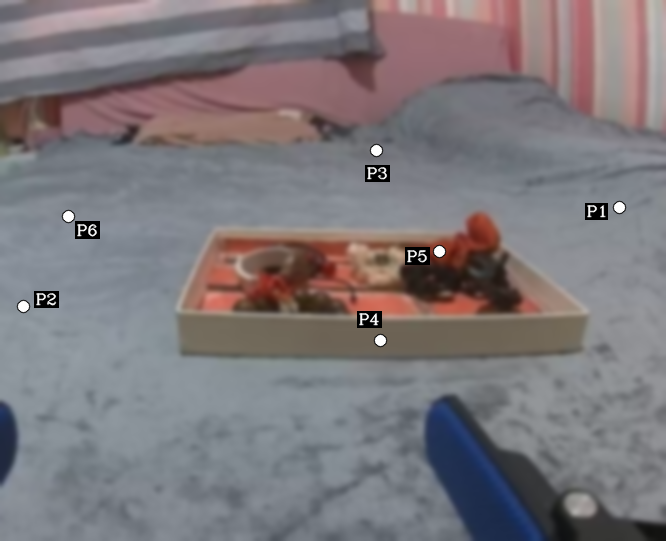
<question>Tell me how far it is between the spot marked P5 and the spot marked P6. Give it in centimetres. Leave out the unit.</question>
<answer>57.0</answer>
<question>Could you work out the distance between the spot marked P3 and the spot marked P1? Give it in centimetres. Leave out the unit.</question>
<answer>94.3</answer>
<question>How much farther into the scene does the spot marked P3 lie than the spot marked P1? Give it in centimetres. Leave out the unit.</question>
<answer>83.8</answer>
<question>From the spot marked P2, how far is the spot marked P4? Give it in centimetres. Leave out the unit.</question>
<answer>32.1</answer>
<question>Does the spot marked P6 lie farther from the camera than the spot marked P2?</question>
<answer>Yes</answer>
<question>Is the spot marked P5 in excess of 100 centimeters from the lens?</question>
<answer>No</answer>
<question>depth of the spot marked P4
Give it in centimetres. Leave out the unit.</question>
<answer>35.8</answer>
